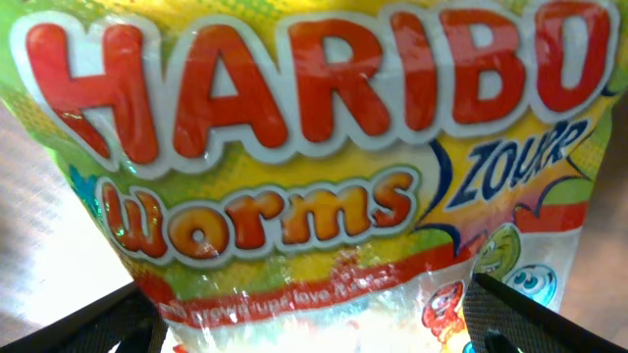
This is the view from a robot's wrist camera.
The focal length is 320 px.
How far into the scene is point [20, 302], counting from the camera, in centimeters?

10.1 centimeters

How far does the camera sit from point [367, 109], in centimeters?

5.2 centimeters

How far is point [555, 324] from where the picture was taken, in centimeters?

6.4 centimeters

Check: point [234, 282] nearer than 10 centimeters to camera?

Yes

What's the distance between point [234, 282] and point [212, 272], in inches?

0.2 inches

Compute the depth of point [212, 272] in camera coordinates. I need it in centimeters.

6.3 centimeters

